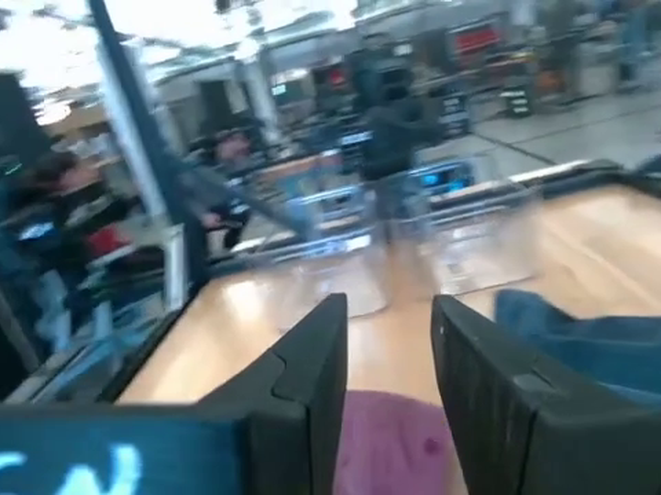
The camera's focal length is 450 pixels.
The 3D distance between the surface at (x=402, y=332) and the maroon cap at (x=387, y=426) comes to 21 cm.
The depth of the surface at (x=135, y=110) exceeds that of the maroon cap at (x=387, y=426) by 46 cm.
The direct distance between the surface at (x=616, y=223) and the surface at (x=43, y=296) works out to 104 cm.
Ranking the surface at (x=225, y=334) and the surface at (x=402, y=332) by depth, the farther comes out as the surface at (x=225, y=334).
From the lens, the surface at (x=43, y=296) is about 94 cm away.
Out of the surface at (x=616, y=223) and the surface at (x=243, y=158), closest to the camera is the surface at (x=616, y=223).
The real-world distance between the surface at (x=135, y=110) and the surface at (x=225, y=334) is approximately 40 cm.
